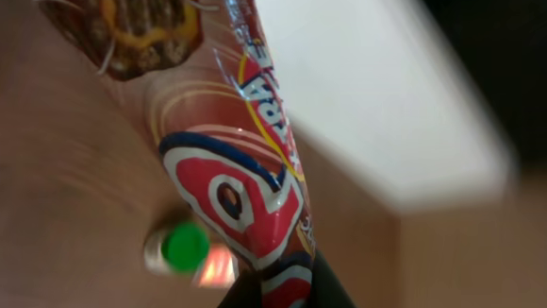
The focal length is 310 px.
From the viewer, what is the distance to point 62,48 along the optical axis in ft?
1.51

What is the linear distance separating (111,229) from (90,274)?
0.210ft

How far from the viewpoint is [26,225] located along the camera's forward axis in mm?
385

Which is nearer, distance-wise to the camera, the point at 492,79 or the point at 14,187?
the point at 14,187

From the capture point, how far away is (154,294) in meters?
0.47

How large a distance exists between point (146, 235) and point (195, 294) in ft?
0.43

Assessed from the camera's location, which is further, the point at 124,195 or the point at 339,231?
the point at 339,231

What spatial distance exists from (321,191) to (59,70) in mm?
624

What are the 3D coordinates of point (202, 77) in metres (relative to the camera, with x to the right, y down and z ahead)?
(-0.016, -0.017, 0.071)

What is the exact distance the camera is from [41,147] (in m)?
0.41

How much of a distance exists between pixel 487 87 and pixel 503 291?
55.9cm

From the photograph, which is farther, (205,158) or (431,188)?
(431,188)

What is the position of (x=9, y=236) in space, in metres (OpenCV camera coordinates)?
(-0.316, 0.099, 0.372)

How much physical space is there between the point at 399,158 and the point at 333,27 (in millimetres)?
457

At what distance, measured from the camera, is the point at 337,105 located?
70.0 centimetres

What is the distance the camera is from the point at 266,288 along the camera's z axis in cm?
7.0

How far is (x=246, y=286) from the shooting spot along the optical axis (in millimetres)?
69

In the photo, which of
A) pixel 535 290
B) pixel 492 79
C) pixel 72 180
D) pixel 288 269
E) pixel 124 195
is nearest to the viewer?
pixel 288 269

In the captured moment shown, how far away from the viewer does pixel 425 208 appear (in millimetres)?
1061

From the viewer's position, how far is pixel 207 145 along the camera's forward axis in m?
0.07

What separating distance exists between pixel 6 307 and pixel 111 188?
0.18 m

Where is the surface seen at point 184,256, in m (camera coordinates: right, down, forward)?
(-0.125, 0.144, 0.432)

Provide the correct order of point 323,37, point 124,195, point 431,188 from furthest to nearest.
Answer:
point 431,188 → point 323,37 → point 124,195
